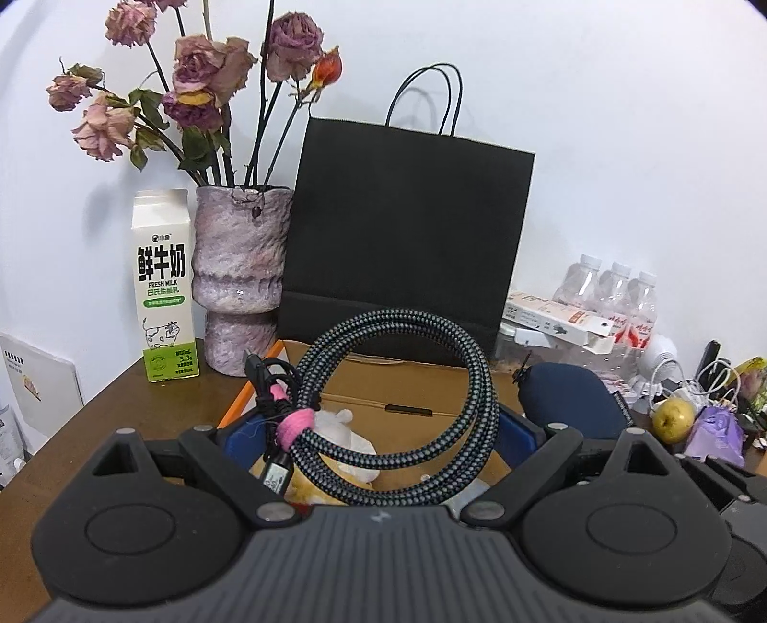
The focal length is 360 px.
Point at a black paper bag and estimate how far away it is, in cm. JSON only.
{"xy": [400, 217], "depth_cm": 37.1}
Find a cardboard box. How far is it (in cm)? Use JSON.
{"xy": [568, 323], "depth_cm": 38.0}
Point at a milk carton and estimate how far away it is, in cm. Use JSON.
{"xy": [161, 258], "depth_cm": 34.6}
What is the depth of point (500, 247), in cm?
36.6
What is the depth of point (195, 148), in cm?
33.9
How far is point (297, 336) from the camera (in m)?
0.414
